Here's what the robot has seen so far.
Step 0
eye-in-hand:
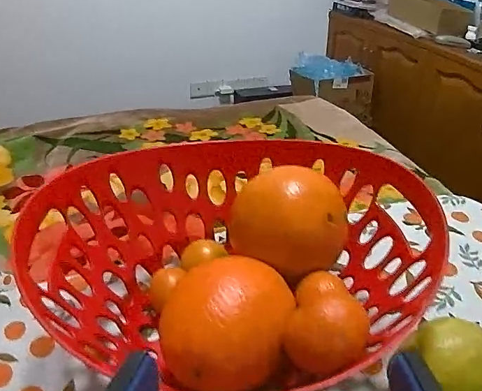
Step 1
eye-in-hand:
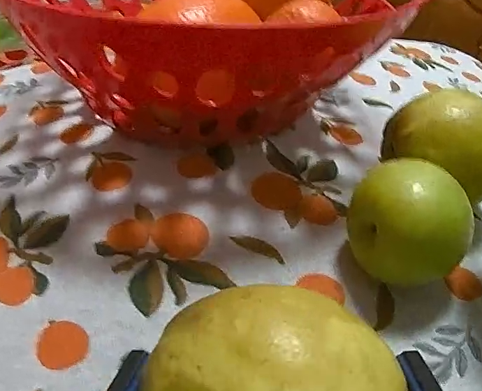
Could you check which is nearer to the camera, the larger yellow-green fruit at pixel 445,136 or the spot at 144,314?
The spot at 144,314

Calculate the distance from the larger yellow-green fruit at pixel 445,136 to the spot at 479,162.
About 0.02 m

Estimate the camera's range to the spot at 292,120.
About 0.24 m

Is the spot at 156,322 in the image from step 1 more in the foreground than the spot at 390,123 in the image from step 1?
Yes

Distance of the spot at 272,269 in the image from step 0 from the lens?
About 0.25 m

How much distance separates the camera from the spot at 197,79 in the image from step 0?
About 2.14 m

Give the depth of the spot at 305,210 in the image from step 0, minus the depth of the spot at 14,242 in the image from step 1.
0.08 m

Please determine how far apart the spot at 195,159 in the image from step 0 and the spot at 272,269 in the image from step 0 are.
About 0.13 m

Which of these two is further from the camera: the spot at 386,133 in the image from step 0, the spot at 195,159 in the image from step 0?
The spot at 386,133 in the image from step 0

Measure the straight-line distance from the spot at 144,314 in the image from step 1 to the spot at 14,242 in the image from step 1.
About 0.07 m

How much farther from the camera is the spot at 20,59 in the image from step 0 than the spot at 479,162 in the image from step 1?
1.57 m

